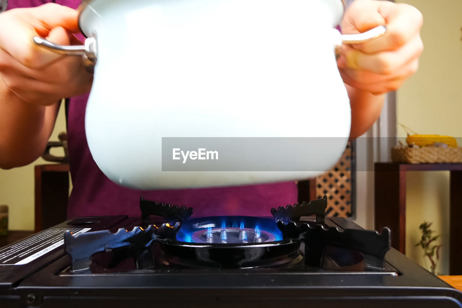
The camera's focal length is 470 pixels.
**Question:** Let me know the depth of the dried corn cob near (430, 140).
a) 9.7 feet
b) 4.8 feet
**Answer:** b)

